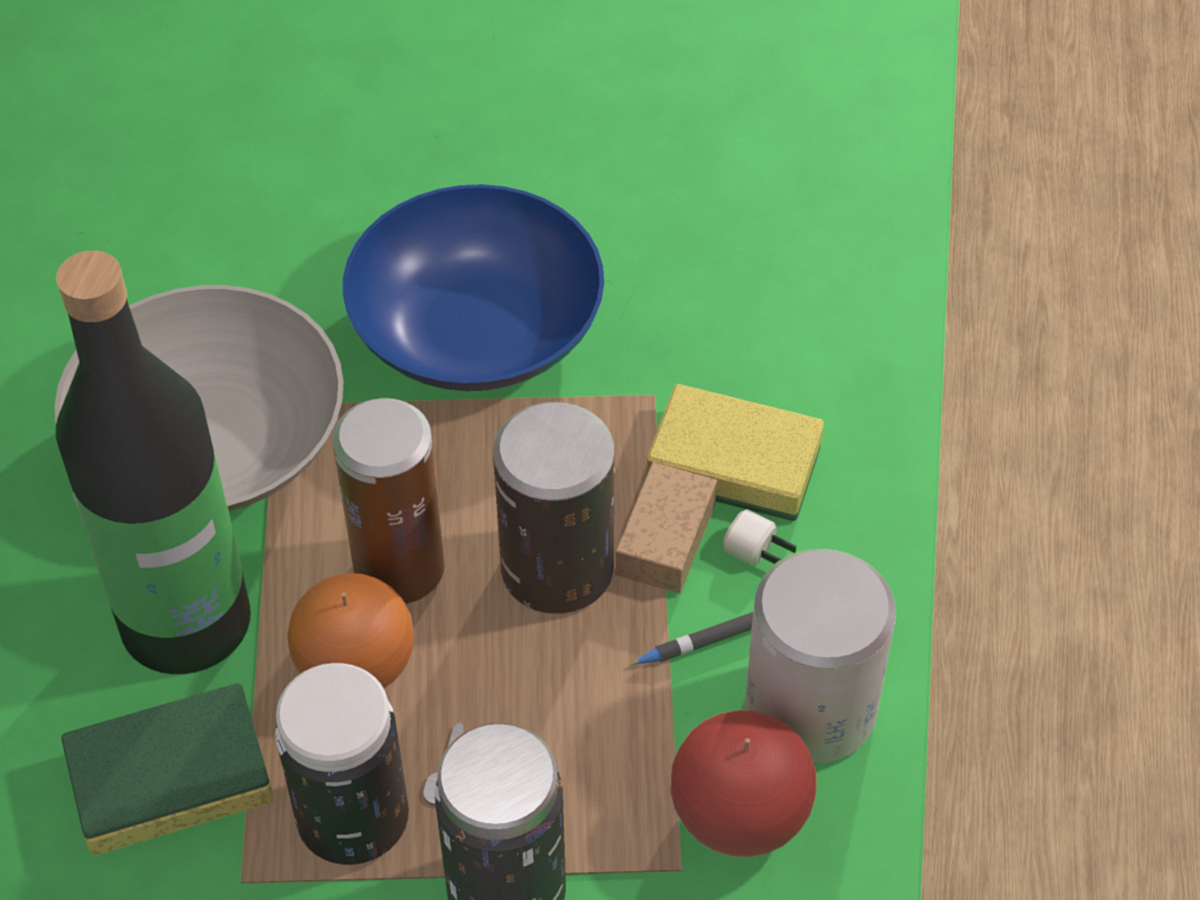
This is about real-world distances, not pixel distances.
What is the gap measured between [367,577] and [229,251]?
0.319 m

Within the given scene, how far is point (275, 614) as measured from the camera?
4.269 feet

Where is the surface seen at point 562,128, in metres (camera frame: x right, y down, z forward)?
(-0.026, -0.219, 1.537)

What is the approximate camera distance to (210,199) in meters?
1.499

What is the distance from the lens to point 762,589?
118.3 centimetres

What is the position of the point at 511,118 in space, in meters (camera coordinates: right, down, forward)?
(-0.061, -0.227, 1.543)

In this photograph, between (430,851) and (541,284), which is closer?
(430,851)

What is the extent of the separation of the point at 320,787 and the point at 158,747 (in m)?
0.133

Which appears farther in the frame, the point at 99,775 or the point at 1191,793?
the point at 1191,793

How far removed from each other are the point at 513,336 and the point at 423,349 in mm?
57

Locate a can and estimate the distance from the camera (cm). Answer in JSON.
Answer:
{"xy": [390, 496], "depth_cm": 121.4}

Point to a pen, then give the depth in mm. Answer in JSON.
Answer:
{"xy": [698, 639], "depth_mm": 1279}

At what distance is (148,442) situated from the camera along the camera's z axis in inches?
44.22

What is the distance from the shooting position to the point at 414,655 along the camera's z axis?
128.4 cm

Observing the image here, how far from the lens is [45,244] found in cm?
147.5

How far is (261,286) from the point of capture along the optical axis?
1.453 meters

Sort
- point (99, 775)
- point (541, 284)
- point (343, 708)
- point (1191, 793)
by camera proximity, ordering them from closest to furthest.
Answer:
point (343, 708), point (99, 775), point (541, 284), point (1191, 793)

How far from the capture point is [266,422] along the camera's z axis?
1379 mm

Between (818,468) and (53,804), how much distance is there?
0.487m
